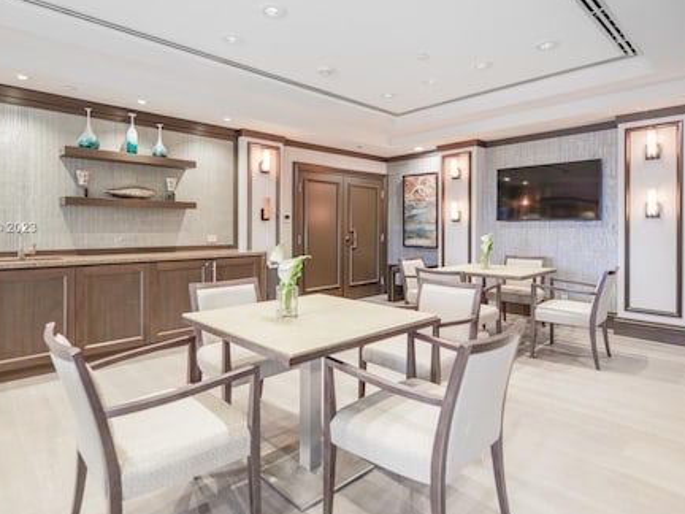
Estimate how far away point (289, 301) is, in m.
2.467
